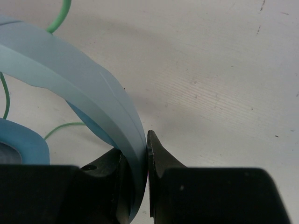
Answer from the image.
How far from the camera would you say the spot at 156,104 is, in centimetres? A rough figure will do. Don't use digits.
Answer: twenty-nine centimetres
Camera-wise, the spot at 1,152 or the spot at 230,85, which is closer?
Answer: the spot at 1,152
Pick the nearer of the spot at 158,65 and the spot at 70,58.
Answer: the spot at 70,58
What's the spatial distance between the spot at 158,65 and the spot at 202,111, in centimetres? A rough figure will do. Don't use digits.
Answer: ten centimetres
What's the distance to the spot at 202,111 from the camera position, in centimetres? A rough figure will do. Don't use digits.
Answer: twenty-eight centimetres
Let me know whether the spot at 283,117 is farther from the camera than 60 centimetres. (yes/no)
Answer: no
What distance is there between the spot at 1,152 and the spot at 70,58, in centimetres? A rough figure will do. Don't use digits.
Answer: fourteen centimetres
